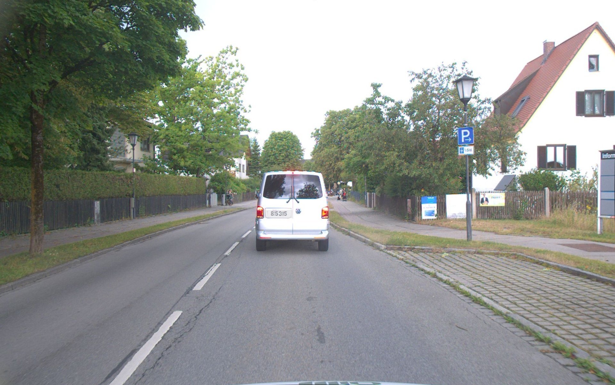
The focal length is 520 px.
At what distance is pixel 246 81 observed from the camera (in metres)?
42.3

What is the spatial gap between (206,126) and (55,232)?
20.4 m

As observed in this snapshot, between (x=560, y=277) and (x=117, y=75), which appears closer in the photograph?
(x=560, y=277)

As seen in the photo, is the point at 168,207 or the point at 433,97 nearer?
the point at 433,97

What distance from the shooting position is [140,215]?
2737cm

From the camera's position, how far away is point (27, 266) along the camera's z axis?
1085 centimetres

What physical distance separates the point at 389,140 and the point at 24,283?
1676 centimetres

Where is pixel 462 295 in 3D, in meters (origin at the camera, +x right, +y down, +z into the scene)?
(2.22, 1.50, 7.66)

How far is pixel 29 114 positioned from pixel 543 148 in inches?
955

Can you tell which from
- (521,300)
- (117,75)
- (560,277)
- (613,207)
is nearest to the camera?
(521,300)

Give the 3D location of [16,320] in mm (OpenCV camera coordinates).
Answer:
(-3814, 1602, 6669)

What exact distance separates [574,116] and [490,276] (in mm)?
21821

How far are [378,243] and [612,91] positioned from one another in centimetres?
2001

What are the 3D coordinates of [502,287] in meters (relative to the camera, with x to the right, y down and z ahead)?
(2.95, 1.46, 8.07)

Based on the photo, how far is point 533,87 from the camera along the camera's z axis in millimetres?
30372

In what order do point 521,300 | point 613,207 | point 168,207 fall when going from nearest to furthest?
point 521,300
point 613,207
point 168,207

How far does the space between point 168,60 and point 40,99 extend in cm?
314

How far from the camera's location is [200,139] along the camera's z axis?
127 ft

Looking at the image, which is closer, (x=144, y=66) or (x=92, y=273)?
(x=92, y=273)

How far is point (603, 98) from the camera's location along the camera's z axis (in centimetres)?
2753

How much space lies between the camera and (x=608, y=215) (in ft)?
46.8

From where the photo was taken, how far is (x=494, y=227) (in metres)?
17.6

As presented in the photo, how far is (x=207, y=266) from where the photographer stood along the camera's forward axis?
431 inches
